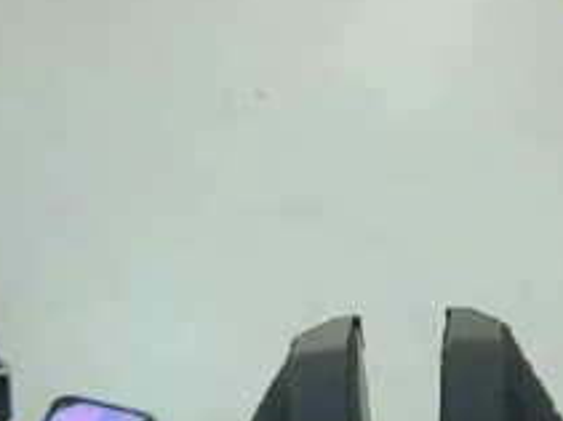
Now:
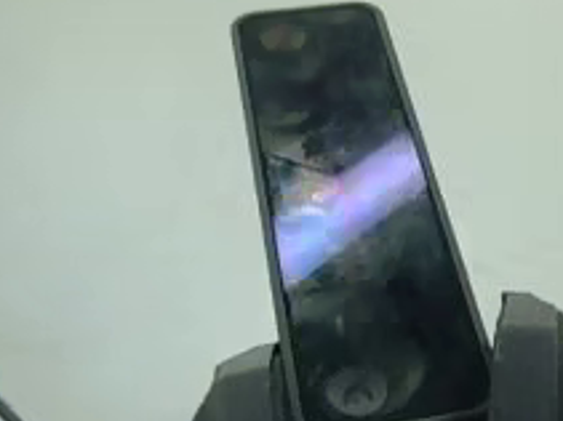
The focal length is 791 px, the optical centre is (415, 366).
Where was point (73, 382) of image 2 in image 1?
[27, 337]
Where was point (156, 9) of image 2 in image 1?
[127, 19]
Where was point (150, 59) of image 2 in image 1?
[119, 63]
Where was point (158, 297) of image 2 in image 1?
[118, 278]
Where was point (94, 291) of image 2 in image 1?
[53, 259]
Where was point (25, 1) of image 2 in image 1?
out of view
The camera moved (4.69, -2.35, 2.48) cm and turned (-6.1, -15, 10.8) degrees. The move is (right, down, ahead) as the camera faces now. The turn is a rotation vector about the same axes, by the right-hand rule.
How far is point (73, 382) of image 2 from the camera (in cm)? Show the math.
Match in image 1: (27, 337)
Lens distortion: small
With the camera's turn undone = (27, 337) rotated by (6.1, 15, -10.8) degrees = (251, 307)
Parallax in x = 251 − 73 = 178 px
Pixels from centre = 251 − 415 = -164 px
Depth = (focal length × move right − pixels from centre × move ahead) / parallax = (791 × 4.69 − (-164) × 2.48) / 178 = (3709.79 − (-406.72)) / 178 = 4116.51 / 178 = 23.1 cm
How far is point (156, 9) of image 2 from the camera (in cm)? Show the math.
Match in image 1: (127, 19)
Lens distortion: small
With the camera's turn undone = (127, 19) rotated by (6.1, 15, -10.8) degrees = (271, -17)
Parallax in x = 271 − 156 = 115 px
Pixels from centre = 271 − 415 = -144 px
Depth = (focal length × move right − pixels from centre × move ahead) / parallax = (791 × 4.69 − (-144) × 2.48) / 115 = (3709.79 − (-357.12)) / 115 = 4066.91 / 115 = 35.4 cm
